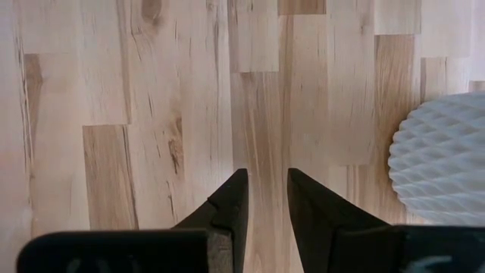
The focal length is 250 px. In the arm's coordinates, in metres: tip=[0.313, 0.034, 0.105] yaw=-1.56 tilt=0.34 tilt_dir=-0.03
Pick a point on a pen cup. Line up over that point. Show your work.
Pen cup: at (443, 159)
Going straight down, the gripper lands at: (256, 155)
Offset right in the image ≈ 0.124 m
Offset up in the image ≈ 0.003 m
Image right, in the arm's axes = (cos(yaw), sin(yaw)) = (cos(-1.56), sin(-1.56)) = (0.011, -1.000)
Image up, in the arm's axes = (-sin(yaw), cos(yaw)) = (1.000, 0.011)
Move = offset right × image right + offset up × image up = 0.124 × (0.011, -1.000) + 0.003 × (1.000, 0.011) = (0.004, -0.124) m
Target = tip + move = (0.313, 0.034) + (0.004, -0.124) = (0.317, -0.090) m
Length of the move = √(0.004² + (-0.124)²) = 0.124 m
Lined up before the move (within 0.02 m)? 0.124 ≥ 0.02, so no
